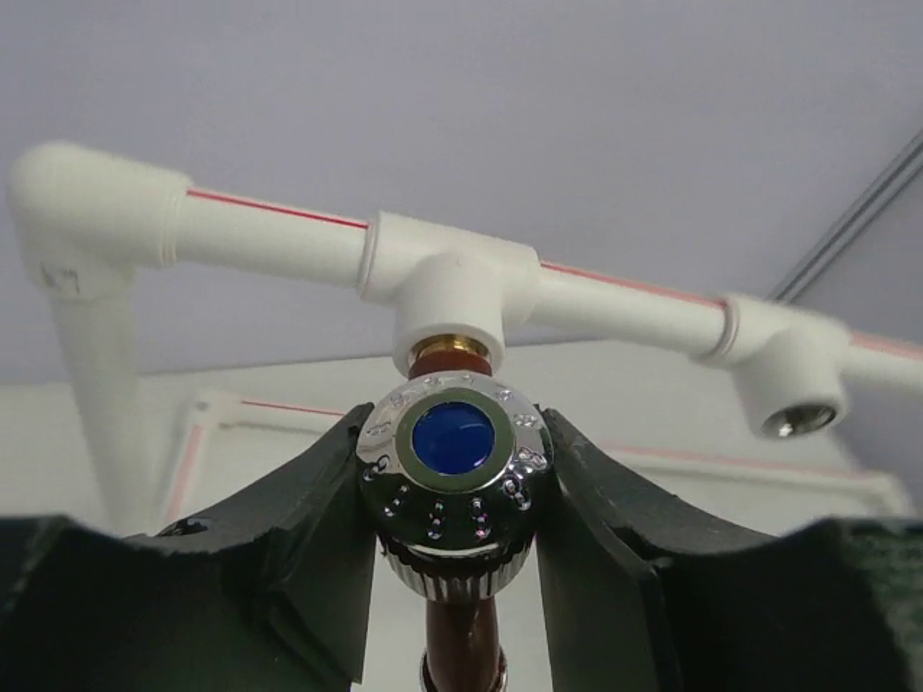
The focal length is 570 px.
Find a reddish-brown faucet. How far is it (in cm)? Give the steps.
Location: (455, 467)
Edge pixels: (371, 513), (537, 513)
Apparent size = 537 − 371 = 166 px
Physical size ≈ 3.2 cm
Depth = focal length × physical size / apparent size = 570 × 3.2 / 166 = 11.0 cm
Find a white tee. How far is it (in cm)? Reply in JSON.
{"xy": [450, 289], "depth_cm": 18.9}
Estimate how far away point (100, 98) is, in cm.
37.4
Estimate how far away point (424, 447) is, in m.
0.11
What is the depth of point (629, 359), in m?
0.85
